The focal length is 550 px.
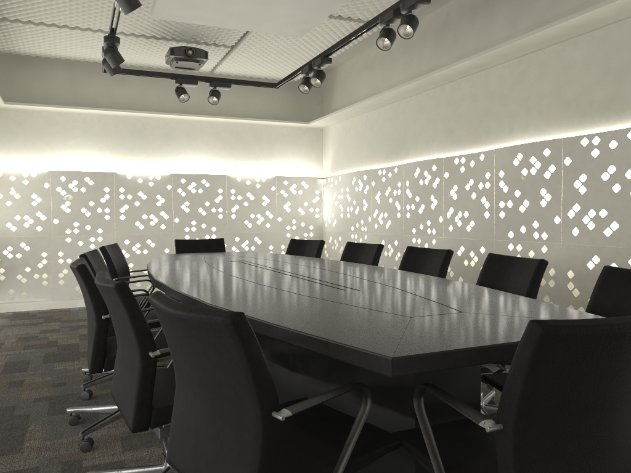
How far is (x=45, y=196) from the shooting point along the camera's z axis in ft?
17.8

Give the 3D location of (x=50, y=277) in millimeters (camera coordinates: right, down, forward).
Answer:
(-2652, 411, 5476)

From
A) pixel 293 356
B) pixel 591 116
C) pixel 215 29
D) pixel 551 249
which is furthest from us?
pixel 215 29

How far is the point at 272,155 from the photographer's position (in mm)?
6513

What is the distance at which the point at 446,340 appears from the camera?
1.24 m

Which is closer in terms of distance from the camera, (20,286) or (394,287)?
(394,287)

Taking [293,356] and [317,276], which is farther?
[317,276]

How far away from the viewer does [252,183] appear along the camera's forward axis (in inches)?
248

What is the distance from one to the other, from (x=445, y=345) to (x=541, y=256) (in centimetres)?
264

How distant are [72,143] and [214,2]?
10.6ft

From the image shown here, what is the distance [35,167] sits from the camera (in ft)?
18.1

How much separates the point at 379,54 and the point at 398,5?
259cm

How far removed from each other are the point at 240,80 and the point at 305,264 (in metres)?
2.15

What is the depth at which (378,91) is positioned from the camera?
18.1 ft

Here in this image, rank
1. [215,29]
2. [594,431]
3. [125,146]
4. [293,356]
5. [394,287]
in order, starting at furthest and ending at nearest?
[125,146] → [215,29] → [394,287] → [293,356] → [594,431]

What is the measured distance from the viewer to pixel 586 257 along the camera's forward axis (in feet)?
10.5

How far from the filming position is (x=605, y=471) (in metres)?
1.07

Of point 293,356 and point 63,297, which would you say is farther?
point 63,297

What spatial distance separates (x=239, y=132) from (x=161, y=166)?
0.98m

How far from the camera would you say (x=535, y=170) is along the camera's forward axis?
12.0ft

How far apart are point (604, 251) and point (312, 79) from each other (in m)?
2.23

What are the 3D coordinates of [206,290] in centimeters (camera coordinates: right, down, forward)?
(-42, 21, 211)

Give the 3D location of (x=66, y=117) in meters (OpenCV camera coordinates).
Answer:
(-2.56, -1.22, 5.62)
